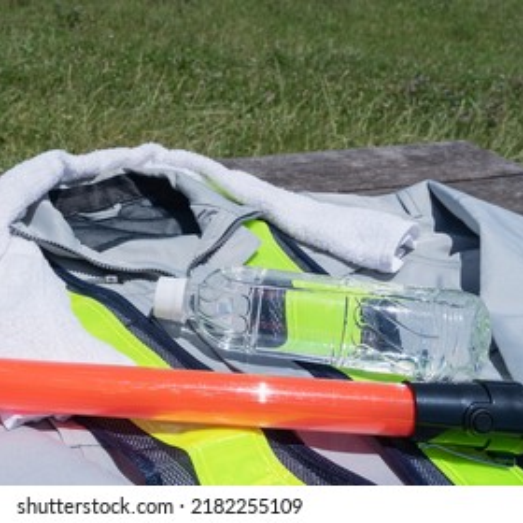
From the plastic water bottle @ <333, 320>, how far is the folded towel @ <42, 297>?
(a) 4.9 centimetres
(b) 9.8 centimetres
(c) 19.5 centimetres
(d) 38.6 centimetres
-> c
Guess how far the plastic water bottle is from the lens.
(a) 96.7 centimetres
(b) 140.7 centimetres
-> a
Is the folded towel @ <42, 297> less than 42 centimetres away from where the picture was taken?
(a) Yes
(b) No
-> b
